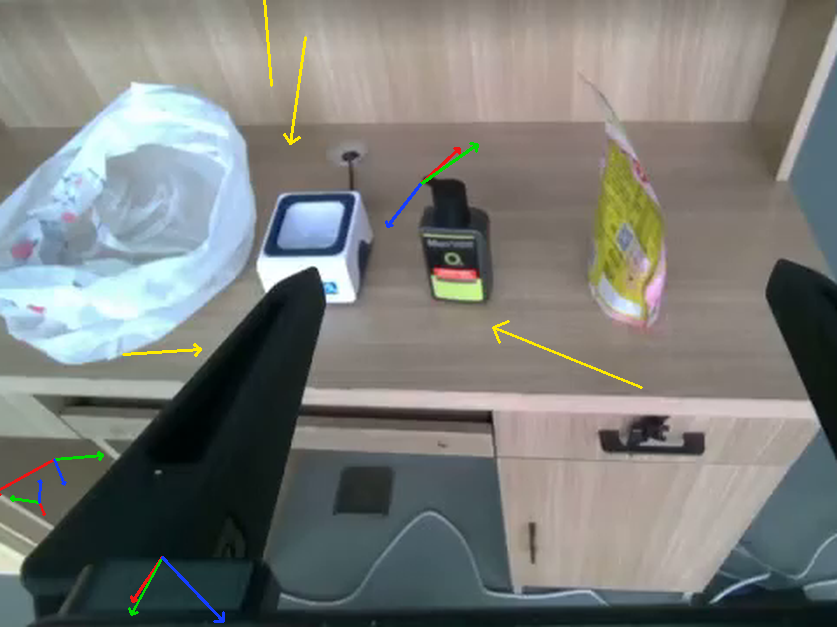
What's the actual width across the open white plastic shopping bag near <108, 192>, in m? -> My estimate is 0.305 metres.
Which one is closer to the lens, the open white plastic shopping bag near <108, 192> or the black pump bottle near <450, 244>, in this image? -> It looks like the black pump bottle is nearer.
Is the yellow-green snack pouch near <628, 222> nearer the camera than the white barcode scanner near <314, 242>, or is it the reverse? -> the yellow-green snack pouch
